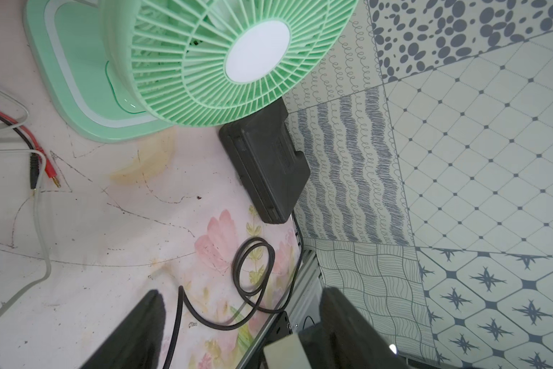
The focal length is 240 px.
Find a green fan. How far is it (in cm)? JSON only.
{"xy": [220, 37], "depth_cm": 17.1}
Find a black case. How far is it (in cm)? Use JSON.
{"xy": [266, 168], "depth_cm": 49.1}
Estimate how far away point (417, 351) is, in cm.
63.9
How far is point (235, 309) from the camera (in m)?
0.470
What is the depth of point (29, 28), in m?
0.263
